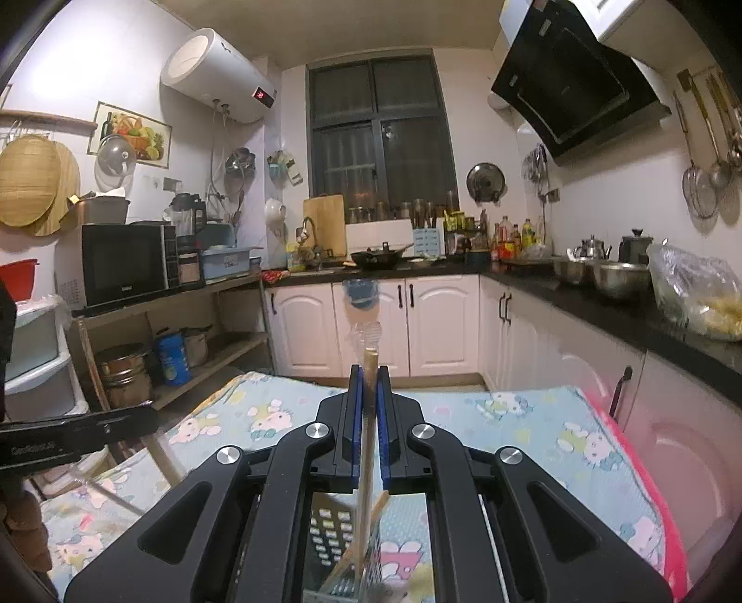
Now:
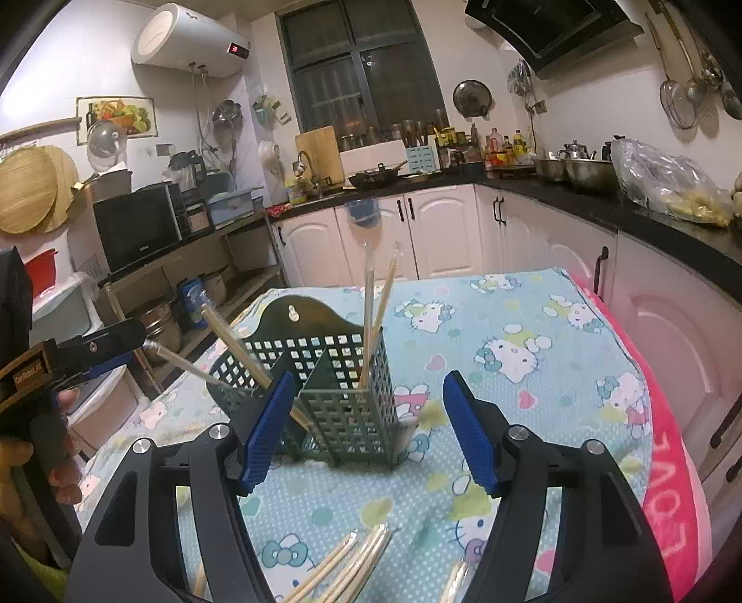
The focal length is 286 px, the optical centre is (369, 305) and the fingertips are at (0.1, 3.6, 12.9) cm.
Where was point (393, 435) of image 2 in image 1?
[375, 599]
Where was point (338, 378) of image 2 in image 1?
[319, 556]
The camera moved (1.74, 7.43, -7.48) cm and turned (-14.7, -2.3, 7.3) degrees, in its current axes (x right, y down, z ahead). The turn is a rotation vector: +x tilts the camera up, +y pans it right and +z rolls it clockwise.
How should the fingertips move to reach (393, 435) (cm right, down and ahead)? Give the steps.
Match in image 1: (375, 599)
Lens distortion: too large to triangulate
Depth ≈ 26.8 cm
Right of the camera ≈ 2.5 cm
Down from the camera ≈ 13.2 cm
Offset = (right, down, depth) − fingertips = (2.5, 13.2, 26.8) − (0.1, 3.6, 12.9) = (2.4, 9.6, 13.9) cm
Would the fingertips close on that exact spot? no
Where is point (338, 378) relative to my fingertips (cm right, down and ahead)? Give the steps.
Match in image 1: (319, 556)
Lens distortion: too large to triangulate
Depth ≈ 29.6 cm
Right of the camera ≈ -3.2 cm
Down from the camera ≈ 7.9 cm
Offset = (right, down, depth) − fingertips = (-3.2, 7.9, 29.6) − (0.1, 3.6, 12.9) = (-3.3, 4.3, 16.7) cm
Would the fingertips close on that exact spot? no
